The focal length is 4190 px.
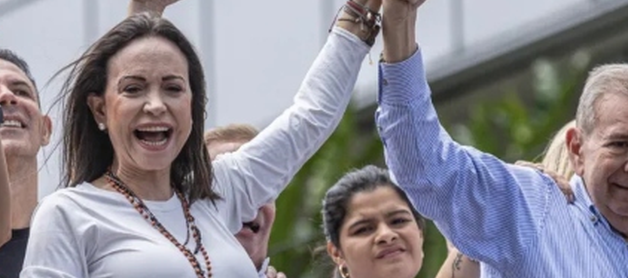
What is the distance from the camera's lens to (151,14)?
10330 millimetres

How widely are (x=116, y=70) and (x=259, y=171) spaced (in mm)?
616

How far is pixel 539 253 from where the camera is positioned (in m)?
10.4

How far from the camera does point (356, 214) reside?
39.9ft

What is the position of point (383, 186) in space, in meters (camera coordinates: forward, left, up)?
(12.22, -0.20, -0.14)

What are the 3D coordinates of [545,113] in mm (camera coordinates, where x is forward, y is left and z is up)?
(25945, -1431, 156)

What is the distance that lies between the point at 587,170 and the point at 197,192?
1213 mm

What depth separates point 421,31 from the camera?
28947mm

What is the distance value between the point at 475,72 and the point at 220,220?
62.3 feet

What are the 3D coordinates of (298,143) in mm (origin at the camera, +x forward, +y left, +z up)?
(10567, 39, -11)

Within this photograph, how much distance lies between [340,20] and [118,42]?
0.80 meters

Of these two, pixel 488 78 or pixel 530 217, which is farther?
pixel 488 78

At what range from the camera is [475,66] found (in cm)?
2898

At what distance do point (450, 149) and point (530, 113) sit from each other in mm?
17121

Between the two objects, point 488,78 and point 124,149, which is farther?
point 488,78

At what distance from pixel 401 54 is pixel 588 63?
1758 cm

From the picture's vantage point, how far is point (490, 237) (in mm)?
10398

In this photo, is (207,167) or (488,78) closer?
(207,167)

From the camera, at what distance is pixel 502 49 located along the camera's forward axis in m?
28.8

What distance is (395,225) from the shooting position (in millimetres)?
12144

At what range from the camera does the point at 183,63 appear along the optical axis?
10.2m
